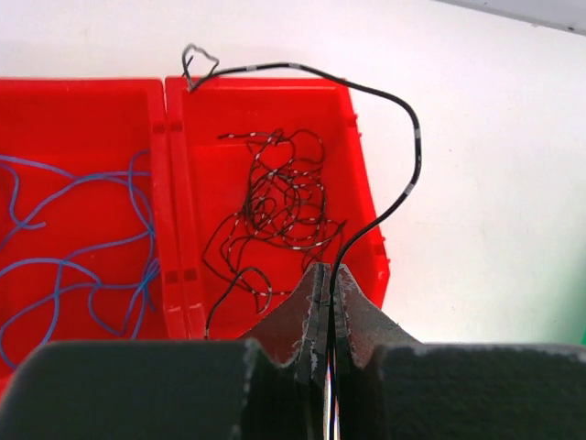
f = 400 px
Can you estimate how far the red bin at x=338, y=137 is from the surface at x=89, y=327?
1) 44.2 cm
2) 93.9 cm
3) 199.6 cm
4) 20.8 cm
4
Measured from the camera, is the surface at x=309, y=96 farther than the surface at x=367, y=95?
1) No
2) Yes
1
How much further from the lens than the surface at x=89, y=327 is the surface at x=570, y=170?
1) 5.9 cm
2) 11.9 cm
2
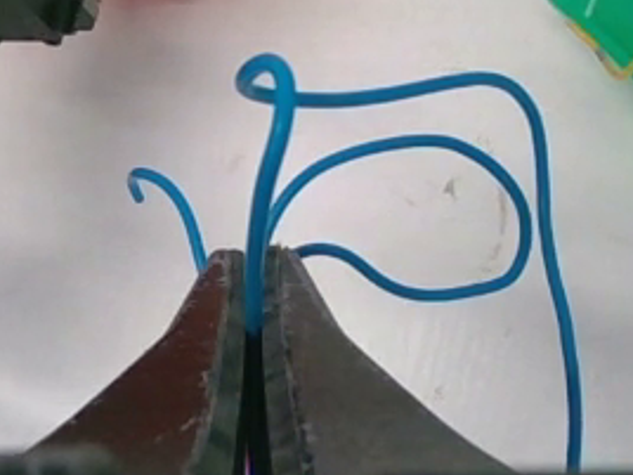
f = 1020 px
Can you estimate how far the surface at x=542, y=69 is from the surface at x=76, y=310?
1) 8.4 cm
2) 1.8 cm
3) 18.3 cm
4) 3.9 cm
3
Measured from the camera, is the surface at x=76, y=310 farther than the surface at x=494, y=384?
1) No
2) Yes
2
